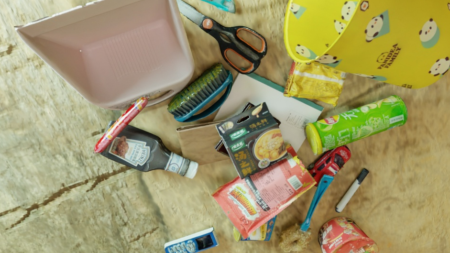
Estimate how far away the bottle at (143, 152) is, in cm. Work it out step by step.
Opposite edges: (113, 139), (197, 171)
Physical size parallel to the image plane ~ 18.1 cm
Apparent size = sqrt((197 - 113)**2 + (171 - 139)**2) = 90 px
Focal length ~ 440 px
Distance = focal length * physical size / apparent size = 440 * 18.1 / 90 = 88.5 cm
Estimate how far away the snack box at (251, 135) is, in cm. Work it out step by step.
Opposite edges: (218, 151), (278, 121)
Physical size parallel to the image plane ~ 13.7 cm
Apparent size = sqrt((278 - 218)**2 + (151 - 121)**2) = 67 px
Distance = focal length * physical size / apparent size = 440 * 13.7 / 67 = 90.0 cm
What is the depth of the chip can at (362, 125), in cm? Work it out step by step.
Opposite edges: (308, 141), (406, 107)
Physical size parallel to the image plane ~ 22.5 cm
Apparent size = sqrt((406 - 308)**2 + (141 - 107)**2) = 104 px
Distance = focal length * physical size / apparent size = 440 * 22.5 / 104 = 95.2 cm
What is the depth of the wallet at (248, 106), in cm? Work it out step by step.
Opposite edges: (253, 104), (218, 152)
Physical size parallel to the image plane ~ 12.4 cm
Apparent size = sqrt((253 - 218)**2 + (152 - 104)**2) = 59 px
Distance = focal length * physical size / apparent size = 440 * 12.4 / 59 = 92.5 cm
